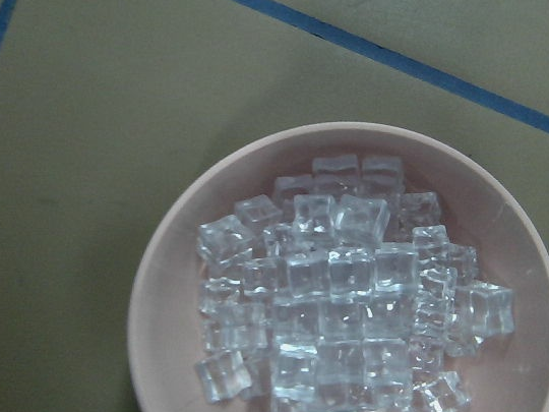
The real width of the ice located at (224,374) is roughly 1.0 in.
